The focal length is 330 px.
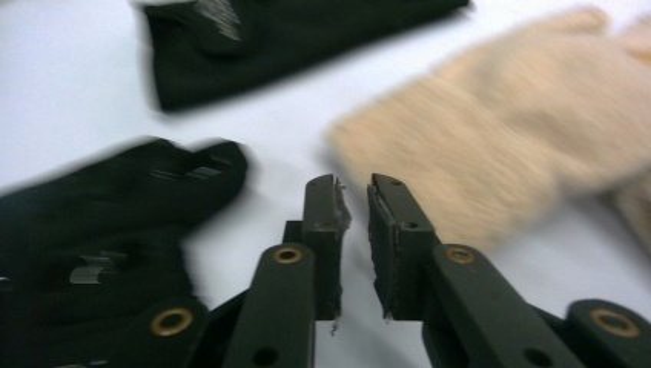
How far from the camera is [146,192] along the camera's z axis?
0.357 feet

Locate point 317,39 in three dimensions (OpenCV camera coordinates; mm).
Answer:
(-4, -77, 176)

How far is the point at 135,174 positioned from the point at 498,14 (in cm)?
20.5

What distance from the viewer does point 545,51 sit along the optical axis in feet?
0.357

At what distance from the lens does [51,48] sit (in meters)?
0.200

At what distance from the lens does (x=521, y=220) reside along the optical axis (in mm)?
89

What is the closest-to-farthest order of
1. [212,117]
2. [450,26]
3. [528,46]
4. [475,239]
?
[475,239] → [528,46] → [212,117] → [450,26]

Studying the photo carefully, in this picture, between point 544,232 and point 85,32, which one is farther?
point 85,32

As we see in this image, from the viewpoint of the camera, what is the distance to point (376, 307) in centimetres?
11.2

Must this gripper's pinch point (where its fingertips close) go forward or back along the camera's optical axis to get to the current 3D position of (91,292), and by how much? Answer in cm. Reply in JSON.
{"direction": "back", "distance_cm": 1.9}

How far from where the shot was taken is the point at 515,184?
0.294 ft

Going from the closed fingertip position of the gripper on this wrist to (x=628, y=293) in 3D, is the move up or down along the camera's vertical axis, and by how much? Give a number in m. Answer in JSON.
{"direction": "down", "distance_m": 0.028}

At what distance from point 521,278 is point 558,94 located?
6.1cm

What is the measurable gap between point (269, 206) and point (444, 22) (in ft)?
0.483

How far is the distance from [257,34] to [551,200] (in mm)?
154

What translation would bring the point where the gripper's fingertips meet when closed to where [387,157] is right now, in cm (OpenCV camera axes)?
(1.1, -1.7, -0.6)

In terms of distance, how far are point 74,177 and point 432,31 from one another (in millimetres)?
184

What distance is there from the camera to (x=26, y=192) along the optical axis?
11.5cm

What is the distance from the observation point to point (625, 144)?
0.090 m

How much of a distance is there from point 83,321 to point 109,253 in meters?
0.019

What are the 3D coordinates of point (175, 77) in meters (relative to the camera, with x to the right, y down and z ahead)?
(-0.074, -0.054, 0.165)

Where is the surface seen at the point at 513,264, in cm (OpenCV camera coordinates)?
(6.6, 2.8, 11.6)

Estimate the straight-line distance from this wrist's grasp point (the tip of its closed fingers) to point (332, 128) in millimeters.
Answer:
31

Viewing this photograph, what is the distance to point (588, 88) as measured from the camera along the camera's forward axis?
98mm

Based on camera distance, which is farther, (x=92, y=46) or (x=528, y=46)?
(x=92, y=46)

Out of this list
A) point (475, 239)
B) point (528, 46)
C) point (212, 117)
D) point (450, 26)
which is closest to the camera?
point (475, 239)

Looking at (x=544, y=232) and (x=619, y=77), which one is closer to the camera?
(x=619, y=77)
